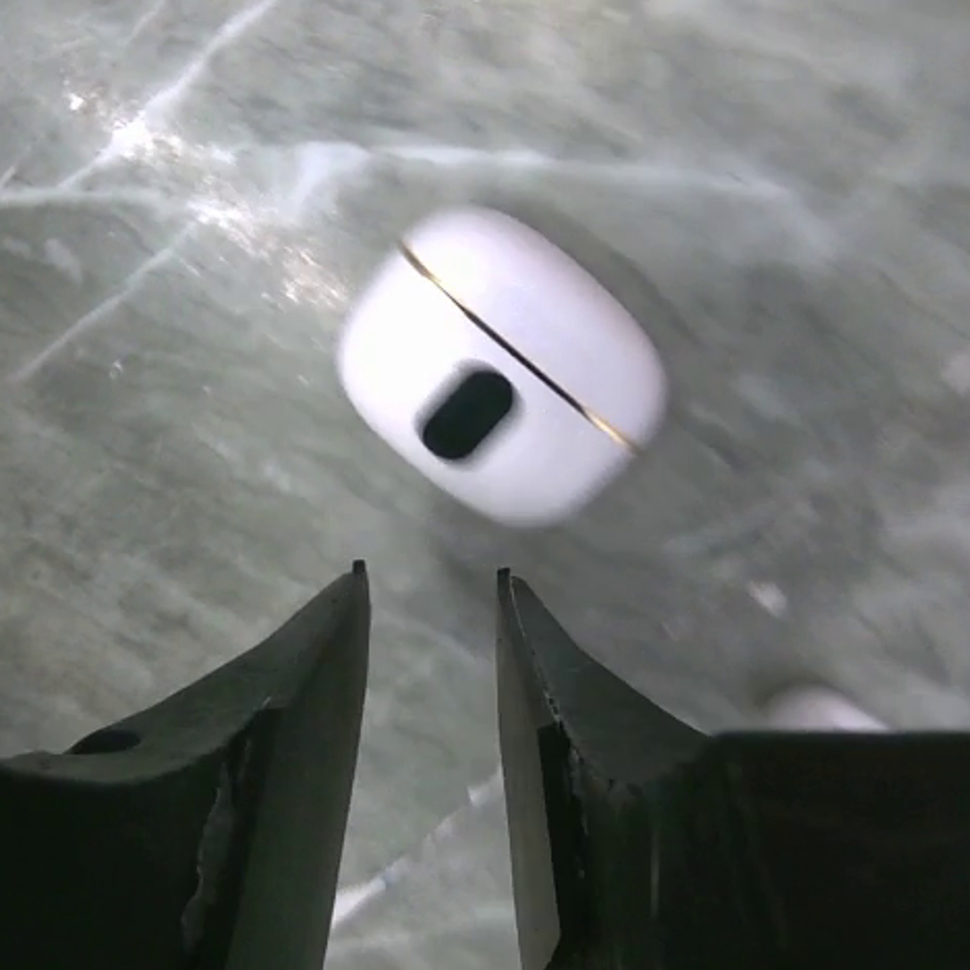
> What's the cream charging case's width? Roughly is fine.
about 52 mm
> Compute the depth of the cream charging case in camera coordinates. Roughly is fine.
about 132 mm
